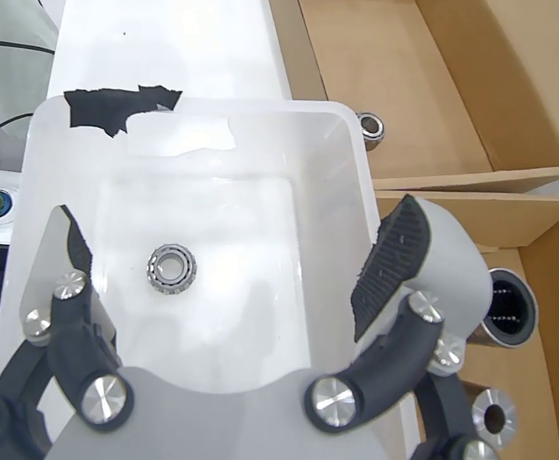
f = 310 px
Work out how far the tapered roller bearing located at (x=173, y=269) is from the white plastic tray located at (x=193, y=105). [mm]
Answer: Roughly 123 mm.
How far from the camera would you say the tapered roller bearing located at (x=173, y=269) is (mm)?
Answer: The depth is 228 mm.
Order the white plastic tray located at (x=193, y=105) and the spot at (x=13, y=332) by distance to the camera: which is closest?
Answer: It's the spot at (x=13, y=332).
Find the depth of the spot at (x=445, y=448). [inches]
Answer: Maybe 3.0 in.
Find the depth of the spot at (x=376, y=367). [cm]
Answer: It's 7.4 cm away.
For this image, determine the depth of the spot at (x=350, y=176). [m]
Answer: That's 0.193 m.
